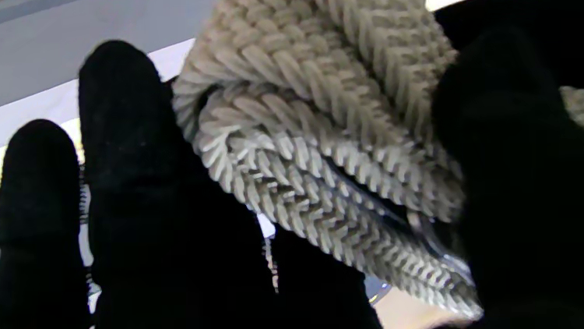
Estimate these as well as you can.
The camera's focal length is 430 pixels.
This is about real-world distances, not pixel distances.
Q: How far is point (135, 21) to point (42, 132)?
A: The estimated distance from point (42, 132) to point (135, 21) is 12.2 in.
Q: Depth reading at point (395, 218)?
A: In this image, the depth of point (395, 218) is roughly 4.1 in.
Q: Which has more distance from the camera: point (42, 132) or point (168, 55)?
A: From the camera's viewpoint, the farther of point (168, 55) and point (42, 132) is point (168, 55).
Q: Report the depth value at point (371, 31).
A: The camera sees point (371, 31) at a depth of 3.1 in.
Q: For this image, determine the depth of point (400, 301).
A: The distance between the lens and point (400, 301) is 17.9 in.
